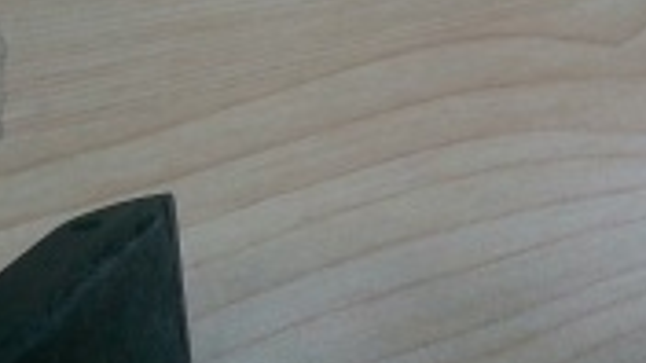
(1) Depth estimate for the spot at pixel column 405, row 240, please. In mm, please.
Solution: 135 mm
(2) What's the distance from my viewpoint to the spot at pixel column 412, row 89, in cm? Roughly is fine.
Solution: 16 cm
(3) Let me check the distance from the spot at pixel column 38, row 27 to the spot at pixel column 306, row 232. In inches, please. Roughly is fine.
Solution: 3 in
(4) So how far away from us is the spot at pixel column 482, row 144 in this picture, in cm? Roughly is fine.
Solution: 15 cm
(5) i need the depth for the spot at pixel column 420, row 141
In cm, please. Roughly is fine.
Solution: 15 cm
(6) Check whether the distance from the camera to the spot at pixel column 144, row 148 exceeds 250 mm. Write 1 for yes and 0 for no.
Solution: 0
